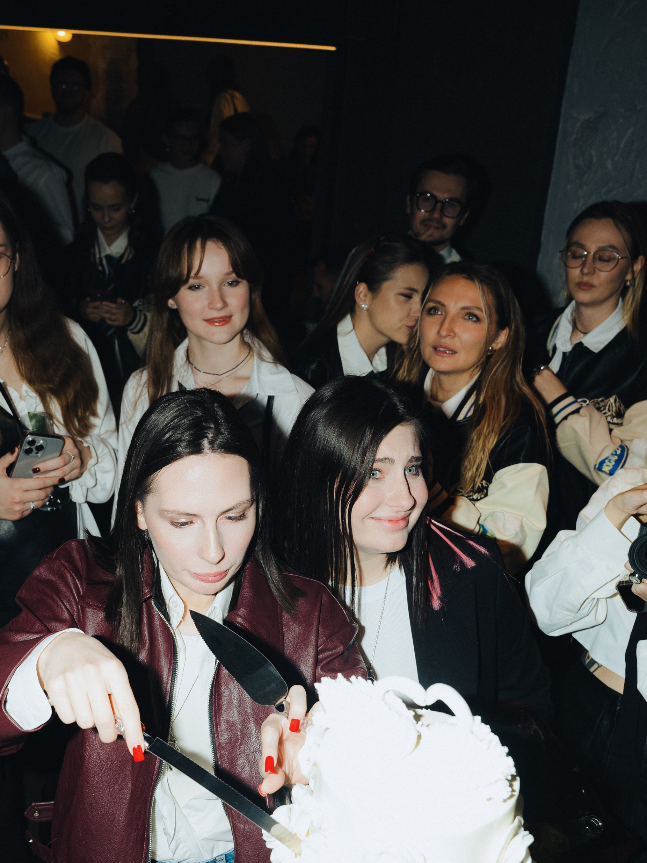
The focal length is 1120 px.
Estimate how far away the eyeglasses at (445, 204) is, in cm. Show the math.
Edges: (415, 198), (463, 210)
Physical size ≈ 13.7 cm
Size in pixels = √((463 - 415)² + (210 - 198)²) = 49 px
Distance from the camera = focal length × physical size / size in pixels = 1120 × 13.7 / 49 = 313.1 cm
